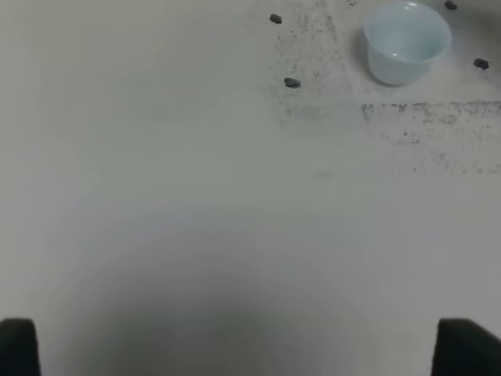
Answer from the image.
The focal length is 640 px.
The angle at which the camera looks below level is 57°.
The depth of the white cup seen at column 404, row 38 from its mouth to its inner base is 2.9cm.
